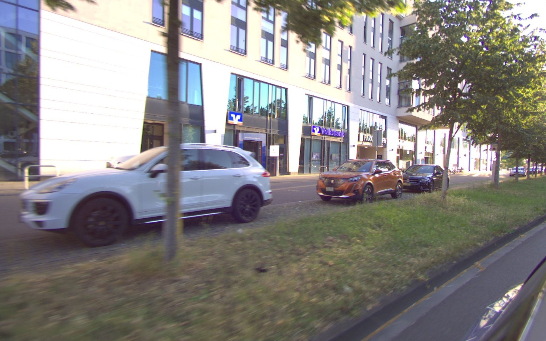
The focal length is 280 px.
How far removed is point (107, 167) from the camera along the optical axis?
5.19 metres

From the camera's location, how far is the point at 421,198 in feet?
31.6

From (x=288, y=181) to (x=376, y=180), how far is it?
308 inches

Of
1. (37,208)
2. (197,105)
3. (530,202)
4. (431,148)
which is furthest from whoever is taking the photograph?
(431,148)

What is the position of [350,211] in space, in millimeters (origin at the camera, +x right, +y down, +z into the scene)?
(2009, 1046, 6961)

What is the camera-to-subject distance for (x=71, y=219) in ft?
14.5

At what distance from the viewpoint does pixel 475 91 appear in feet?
30.3

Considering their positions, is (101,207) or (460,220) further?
(460,220)

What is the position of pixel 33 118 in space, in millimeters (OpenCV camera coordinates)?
(-10388, -2070, 12445)

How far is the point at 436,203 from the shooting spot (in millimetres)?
8733

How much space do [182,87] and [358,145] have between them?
33.3 meters

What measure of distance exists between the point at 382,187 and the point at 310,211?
11.7 feet

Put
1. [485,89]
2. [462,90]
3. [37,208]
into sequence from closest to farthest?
[37,208] → [462,90] → [485,89]

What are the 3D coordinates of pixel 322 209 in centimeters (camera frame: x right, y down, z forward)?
(149, 113, 786)

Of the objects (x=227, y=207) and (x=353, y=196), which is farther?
(x=353, y=196)

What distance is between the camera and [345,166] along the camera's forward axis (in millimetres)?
10554

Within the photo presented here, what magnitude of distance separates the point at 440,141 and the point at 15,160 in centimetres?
5514

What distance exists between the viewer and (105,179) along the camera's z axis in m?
4.49

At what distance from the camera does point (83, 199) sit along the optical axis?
15.0 feet

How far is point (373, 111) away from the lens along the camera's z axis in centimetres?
3294

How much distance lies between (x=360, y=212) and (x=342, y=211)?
1.45 feet

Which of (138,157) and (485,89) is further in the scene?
(485,89)

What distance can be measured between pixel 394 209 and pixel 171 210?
17.4ft
